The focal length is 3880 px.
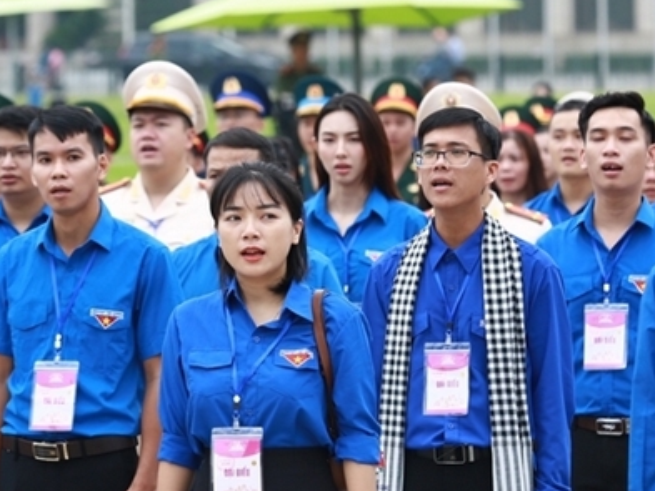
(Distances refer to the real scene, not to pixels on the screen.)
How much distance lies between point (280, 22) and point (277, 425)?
65.4 ft

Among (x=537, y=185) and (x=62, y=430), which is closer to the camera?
(x=62, y=430)

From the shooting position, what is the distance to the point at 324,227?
48.8ft

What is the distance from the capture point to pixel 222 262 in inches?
440

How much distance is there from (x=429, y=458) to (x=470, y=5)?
1723 centimetres

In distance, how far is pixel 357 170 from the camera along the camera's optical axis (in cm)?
1466

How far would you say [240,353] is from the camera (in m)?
10.8

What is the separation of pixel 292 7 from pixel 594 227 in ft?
42.5

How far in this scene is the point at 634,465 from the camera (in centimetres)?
1052

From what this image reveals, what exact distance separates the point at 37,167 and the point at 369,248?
2.22 meters

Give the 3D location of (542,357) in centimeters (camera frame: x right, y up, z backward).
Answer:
(64, -33, -1151)

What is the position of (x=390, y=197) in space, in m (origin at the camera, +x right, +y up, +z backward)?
(0.24, 0.18, -14.75)

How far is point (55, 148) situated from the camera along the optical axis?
1256cm

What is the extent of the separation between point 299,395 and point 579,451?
2.91 meters

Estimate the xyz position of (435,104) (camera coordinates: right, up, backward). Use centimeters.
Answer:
(42, 56, -1521)

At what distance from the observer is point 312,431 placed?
1064cm

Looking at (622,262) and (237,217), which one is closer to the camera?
(237,217)

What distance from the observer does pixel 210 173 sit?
15.1 metres

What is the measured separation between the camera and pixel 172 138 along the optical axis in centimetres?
1481

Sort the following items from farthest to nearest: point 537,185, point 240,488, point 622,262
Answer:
point 537,185 → point 622,262 → point 240,488

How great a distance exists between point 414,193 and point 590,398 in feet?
23.9

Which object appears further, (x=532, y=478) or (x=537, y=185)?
(x=537, y=185)

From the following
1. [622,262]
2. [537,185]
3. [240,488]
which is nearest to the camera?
[240,488]
